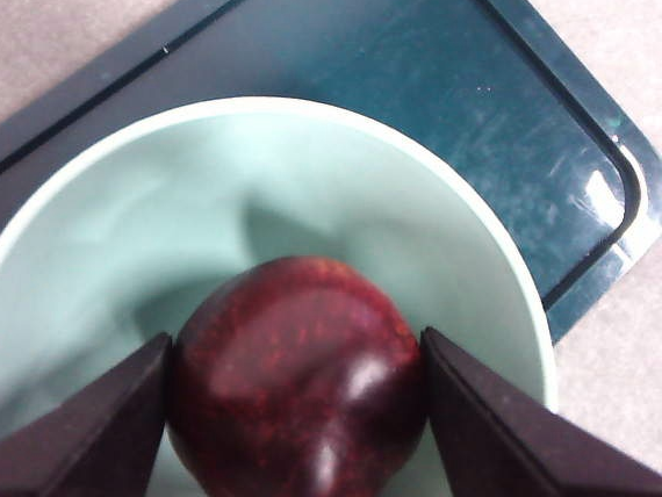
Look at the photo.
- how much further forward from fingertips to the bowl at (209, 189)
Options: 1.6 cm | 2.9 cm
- 2.9 cm
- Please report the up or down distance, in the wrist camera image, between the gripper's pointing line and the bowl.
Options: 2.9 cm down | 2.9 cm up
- 2.9 cm up
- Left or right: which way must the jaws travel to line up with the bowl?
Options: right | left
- left
